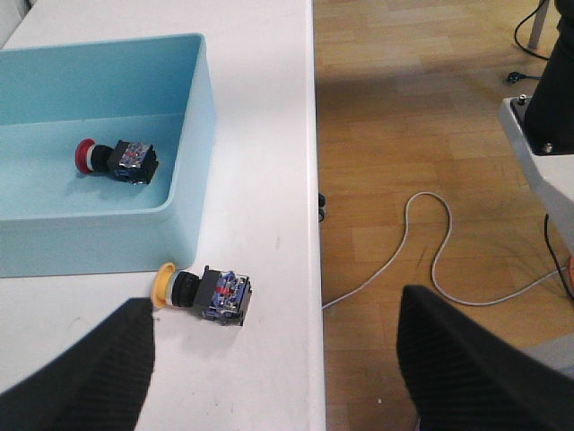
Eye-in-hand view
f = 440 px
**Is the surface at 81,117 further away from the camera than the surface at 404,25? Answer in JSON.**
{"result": false}

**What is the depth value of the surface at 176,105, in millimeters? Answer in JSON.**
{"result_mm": 546}

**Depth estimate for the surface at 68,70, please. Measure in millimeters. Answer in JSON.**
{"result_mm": 510}

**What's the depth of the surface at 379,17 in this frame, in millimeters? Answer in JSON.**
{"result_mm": 2111}

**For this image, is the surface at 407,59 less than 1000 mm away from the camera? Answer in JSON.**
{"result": false}

